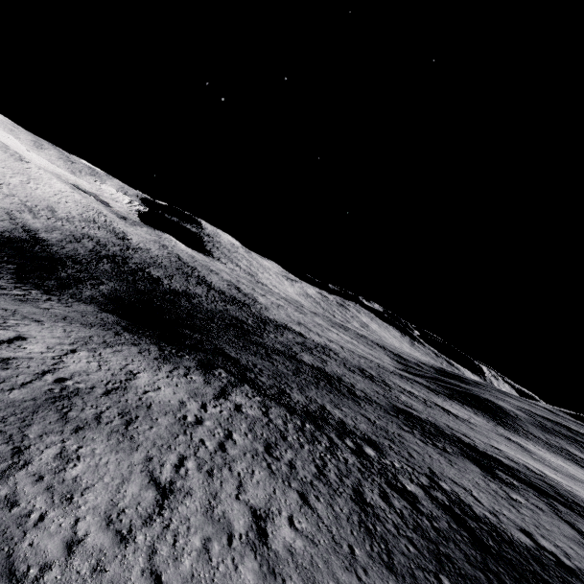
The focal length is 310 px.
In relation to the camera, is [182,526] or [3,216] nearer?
[182,526]

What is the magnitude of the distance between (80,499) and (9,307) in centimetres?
2467

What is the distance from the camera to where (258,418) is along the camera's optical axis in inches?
732

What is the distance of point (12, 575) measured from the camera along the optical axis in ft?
18.5

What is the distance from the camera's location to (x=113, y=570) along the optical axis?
651cm

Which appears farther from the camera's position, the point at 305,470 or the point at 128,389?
the point at 128,389

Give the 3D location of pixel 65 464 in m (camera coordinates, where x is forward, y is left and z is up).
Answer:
(8.84, 6.61, -5.04)

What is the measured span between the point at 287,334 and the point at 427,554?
5277 centimetres

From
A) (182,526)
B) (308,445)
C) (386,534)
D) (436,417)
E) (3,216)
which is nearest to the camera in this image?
(182,526)

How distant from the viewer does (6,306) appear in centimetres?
2465

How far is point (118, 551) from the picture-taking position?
22.8 feet

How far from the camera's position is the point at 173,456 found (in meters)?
11.4

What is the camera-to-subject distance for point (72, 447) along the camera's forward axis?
968 cm

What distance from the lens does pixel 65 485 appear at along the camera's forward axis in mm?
8115

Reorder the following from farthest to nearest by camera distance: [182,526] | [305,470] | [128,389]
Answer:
[128,389] → [305,470] → [182,526]

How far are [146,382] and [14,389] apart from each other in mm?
6708

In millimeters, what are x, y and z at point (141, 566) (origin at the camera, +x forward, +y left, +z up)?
(6844, 3389, -6165)

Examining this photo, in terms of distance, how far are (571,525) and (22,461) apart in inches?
1119

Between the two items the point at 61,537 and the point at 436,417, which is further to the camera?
the point at 436,417

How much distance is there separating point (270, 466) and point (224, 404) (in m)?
6.20

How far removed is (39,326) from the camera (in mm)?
21873

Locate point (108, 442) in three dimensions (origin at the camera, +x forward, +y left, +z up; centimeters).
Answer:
(1067, 645, -530)

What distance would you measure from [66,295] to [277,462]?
39.1 meters
